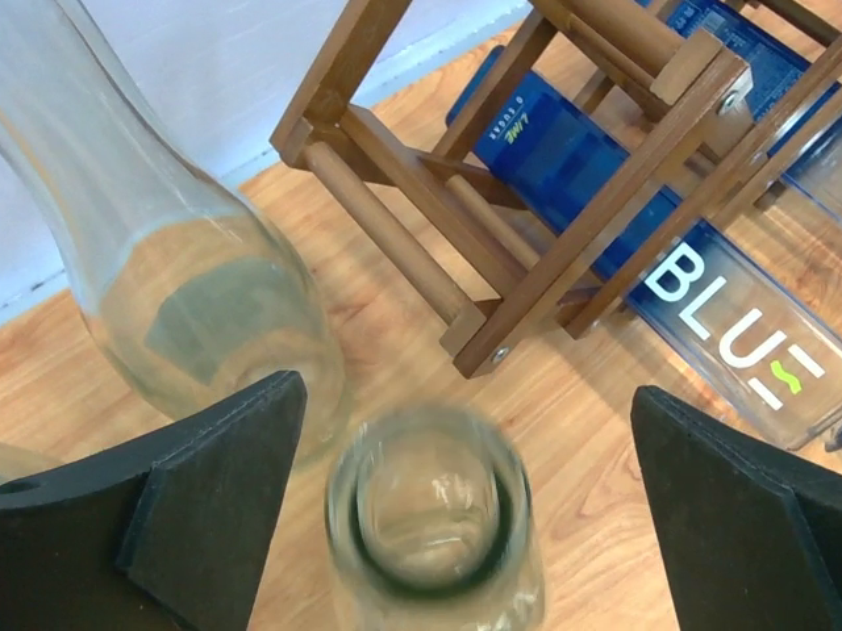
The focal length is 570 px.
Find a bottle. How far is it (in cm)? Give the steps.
Location: (433, 548)
Endpoints: (326, 517), (532, 517)
Size in the image = 532 - 326 = 206 px
True size ≈ 11.6 cm
Distance = focal length * true size / size in the image = 570 * 11.6 / 206 = 32.1 cm
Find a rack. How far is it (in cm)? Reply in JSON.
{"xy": [682, 75], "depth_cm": 15.3}
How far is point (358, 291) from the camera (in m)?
0.39
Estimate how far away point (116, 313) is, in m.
0.18
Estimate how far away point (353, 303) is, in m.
0.38
